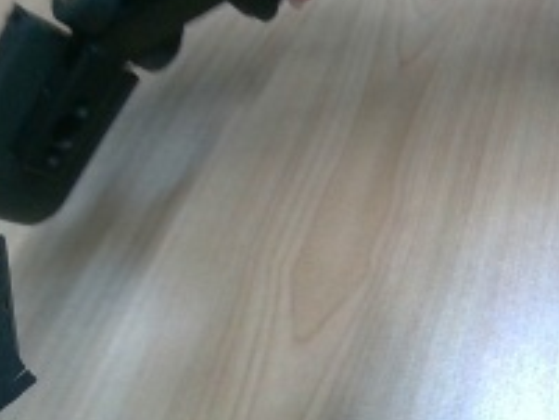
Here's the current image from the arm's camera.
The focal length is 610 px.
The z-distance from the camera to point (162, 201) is 210 mm.
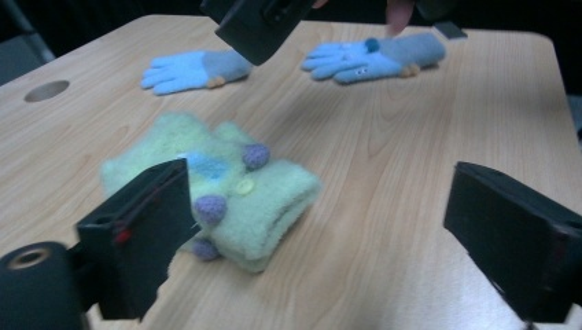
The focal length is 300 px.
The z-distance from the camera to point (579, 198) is 170 mm.
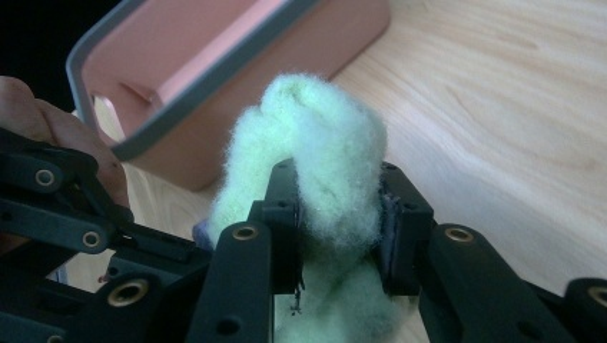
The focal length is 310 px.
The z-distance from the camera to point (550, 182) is 174 mm.
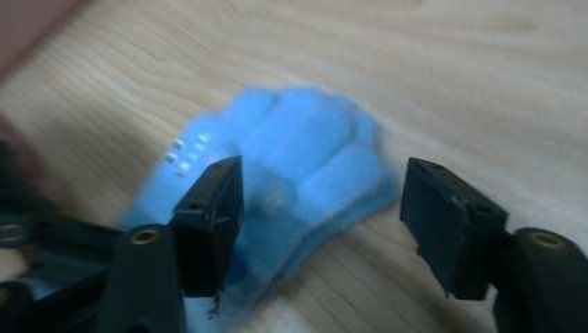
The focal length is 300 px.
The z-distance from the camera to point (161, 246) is 62 mm.
